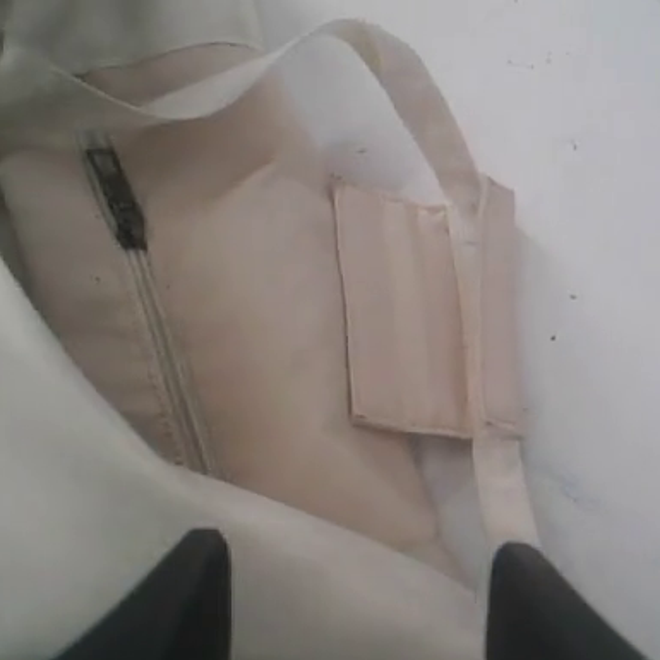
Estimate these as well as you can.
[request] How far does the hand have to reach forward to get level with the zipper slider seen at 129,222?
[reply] 0.204 m
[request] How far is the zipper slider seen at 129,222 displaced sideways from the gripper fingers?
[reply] 0.082 m left
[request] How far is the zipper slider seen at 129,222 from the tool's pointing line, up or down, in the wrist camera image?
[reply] 0.018 m up
